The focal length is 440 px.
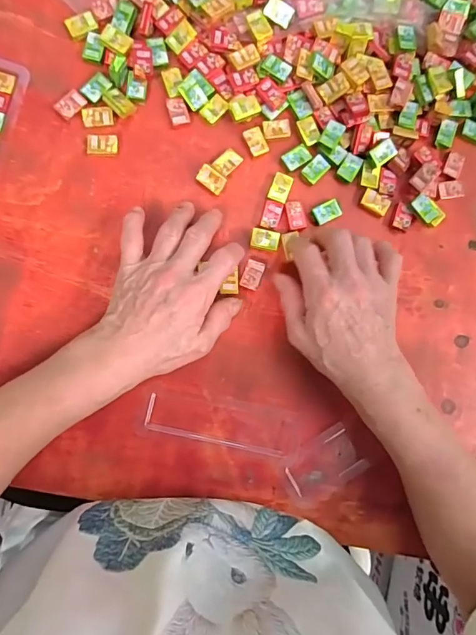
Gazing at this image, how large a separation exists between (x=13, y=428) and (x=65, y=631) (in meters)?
0.13

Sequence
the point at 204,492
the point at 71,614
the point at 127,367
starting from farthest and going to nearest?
1. the point at 204,492
2. the point at 127,367
3. the point at 71,614

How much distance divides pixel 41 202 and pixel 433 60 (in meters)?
0.38

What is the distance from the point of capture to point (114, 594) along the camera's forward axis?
0.25 m

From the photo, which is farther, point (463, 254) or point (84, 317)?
point (463, 254)

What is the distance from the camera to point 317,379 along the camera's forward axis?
1.277 ft

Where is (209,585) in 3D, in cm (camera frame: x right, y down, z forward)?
(-1.8, 16.9, 27.6)

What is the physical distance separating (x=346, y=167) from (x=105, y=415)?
309mm

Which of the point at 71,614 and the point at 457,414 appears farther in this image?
the point at 457,414

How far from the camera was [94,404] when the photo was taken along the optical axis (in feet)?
1.01

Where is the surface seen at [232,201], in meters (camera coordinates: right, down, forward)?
(-0.005, -0.105, 0.398)

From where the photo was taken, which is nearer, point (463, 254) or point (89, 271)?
point (89, 271)

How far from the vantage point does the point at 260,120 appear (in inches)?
15.79

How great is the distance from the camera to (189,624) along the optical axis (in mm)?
248

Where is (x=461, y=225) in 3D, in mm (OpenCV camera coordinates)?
(216, -89, 425)

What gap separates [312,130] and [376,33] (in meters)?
0.12

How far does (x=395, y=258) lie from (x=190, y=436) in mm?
224

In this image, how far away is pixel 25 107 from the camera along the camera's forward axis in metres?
0.38

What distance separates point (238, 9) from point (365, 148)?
6.74 inches

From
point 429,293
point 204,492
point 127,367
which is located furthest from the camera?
point 429,293

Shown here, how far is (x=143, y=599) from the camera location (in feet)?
0.79

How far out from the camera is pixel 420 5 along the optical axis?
1.401 ft

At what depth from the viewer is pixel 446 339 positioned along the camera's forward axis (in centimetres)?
41.2
